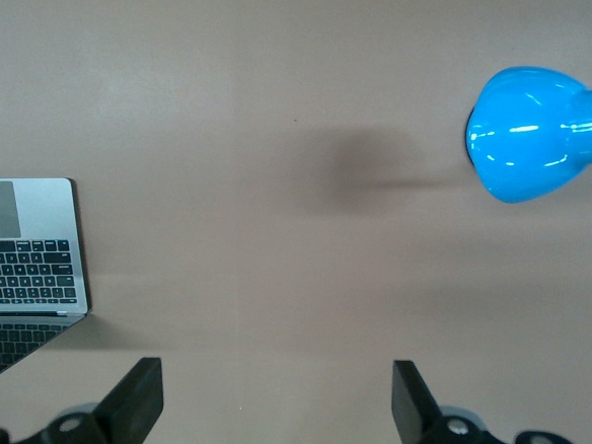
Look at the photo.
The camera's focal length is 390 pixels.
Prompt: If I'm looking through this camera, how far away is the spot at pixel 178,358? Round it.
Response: 25 inches

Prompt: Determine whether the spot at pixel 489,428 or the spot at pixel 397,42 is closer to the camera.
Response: the spot at pixel 397,42

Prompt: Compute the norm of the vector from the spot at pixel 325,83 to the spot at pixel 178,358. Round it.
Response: 19 inches

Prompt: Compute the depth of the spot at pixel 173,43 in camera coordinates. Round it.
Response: 21 inches

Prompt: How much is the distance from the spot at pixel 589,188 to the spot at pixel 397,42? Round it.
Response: 14 inches

